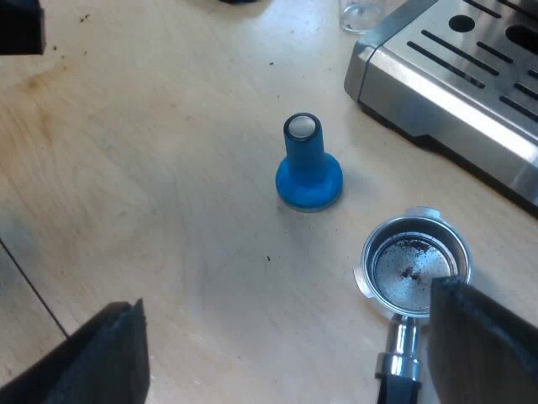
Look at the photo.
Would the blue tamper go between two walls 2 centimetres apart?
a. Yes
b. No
b.
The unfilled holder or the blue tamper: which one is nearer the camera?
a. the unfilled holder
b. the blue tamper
a.
